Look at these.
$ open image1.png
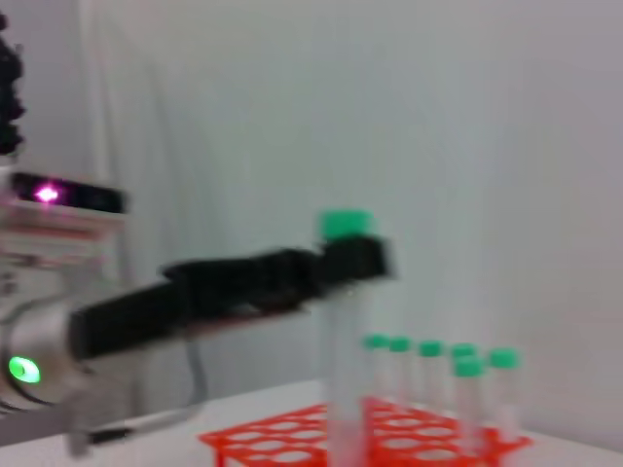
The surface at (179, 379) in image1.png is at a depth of 1.25 m.
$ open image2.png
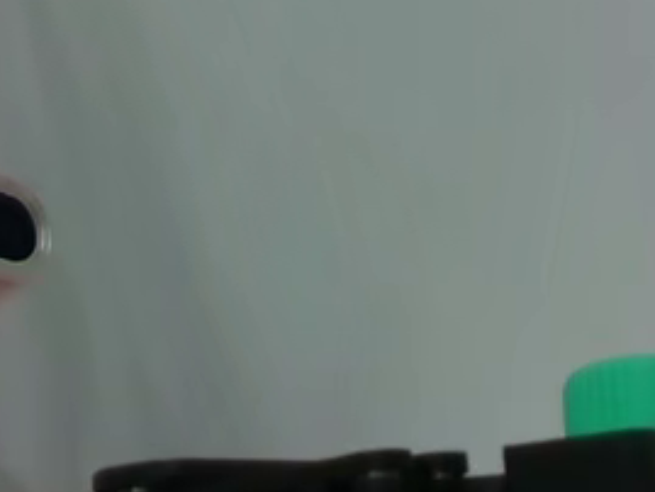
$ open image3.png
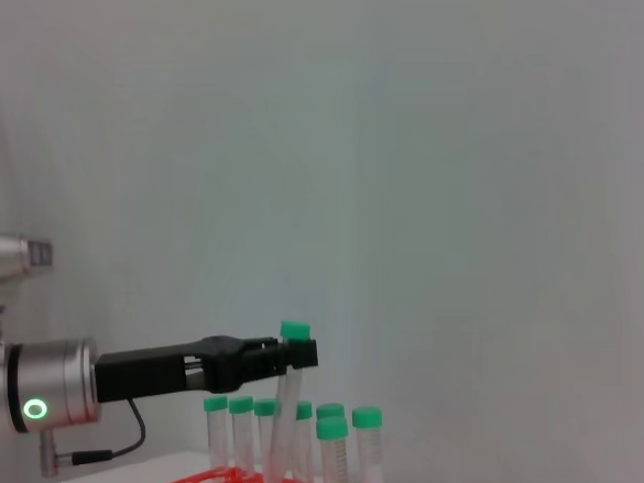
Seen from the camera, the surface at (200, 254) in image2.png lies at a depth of 1.05 m.
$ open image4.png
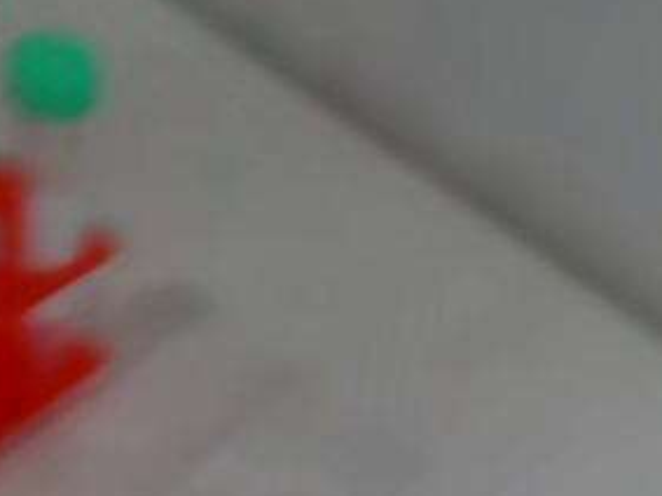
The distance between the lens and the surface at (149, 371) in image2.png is 1.14 m.
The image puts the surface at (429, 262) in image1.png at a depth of 0.71 m.
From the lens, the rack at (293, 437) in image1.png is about 0.48 m away.
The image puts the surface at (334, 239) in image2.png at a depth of 0.91 m.
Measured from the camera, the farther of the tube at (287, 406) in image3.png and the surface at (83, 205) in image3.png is the surface at (83, 205) in image3.png.
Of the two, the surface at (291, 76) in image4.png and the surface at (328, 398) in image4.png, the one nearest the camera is the surface at (328, 398) in image4.png.
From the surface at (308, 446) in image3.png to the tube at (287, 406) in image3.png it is 0.04 m.
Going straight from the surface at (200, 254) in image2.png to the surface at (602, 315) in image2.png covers 0.39 m.
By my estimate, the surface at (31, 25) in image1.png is 1.73 m from the camera.
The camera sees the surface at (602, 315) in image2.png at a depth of 0.74 m.
